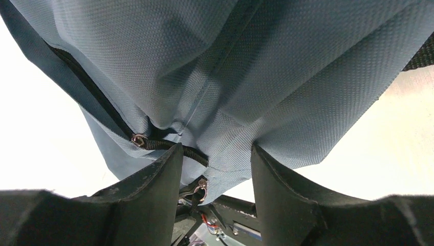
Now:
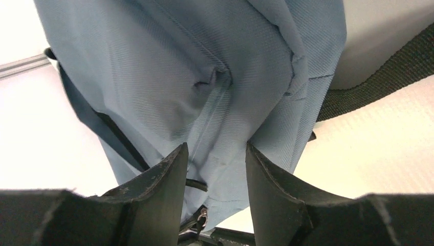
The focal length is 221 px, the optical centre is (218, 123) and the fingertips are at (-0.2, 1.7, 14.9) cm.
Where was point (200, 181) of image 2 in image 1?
[199, 151]
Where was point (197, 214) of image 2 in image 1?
[194, 185]
